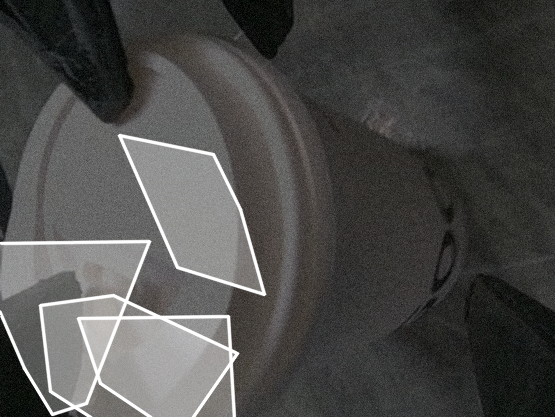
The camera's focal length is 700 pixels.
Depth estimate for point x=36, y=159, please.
Approximately 0.165 m
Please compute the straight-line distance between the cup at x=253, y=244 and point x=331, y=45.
Approximately 0.151 m
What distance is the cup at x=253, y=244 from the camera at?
Approximately 0.126 m
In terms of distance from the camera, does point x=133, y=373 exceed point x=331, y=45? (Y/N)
N
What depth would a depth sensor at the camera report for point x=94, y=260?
Approximately 0.148 m
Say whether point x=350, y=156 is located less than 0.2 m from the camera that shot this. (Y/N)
Y
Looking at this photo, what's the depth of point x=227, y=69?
Approximately 0.138 m
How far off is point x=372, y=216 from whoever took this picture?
Approximately 0.156 m
